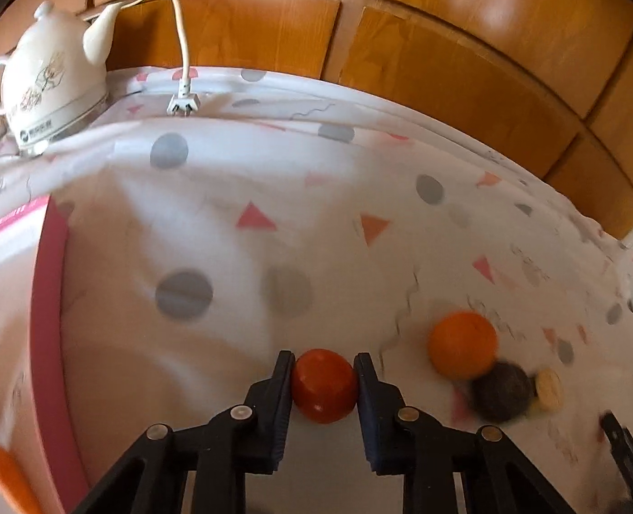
quick check: point 517,395 or point 229,82 closer to cam? Use a full sentence.
=> Between point 517,395 and point 229,82, the one more in the foreground is point 517,395.
Need depth of point 360,263 from the camera. A rough figure will do. Tell me briefly.
=> Point 360,263 lies at roughly 0.17 meters from the camera.
Check which of point 234,141 and point 509,371 is farther from the camera. Use a full sentence.
=> Of point 234,141 and point 509,371, the more distant from the viewpoint is point 234,141.
So how far away from us is point 193,78 in this picture? A rough figure will do. Tell me briefly.
=> The camera depth at point 193,78 is 0.27 meters.
How far is point 517,395 from point 320,487? A rough figure will do. Tell me briefly.
=> Straight-line distance, point 517,395 to point 320,487: 0.12 meters.
How far from the camera would you say point 320,487 is? A rough figure will do. Use a full sentence.
=> Seen from the camera, point 320,487 lies at a depth of 0.09 meters.
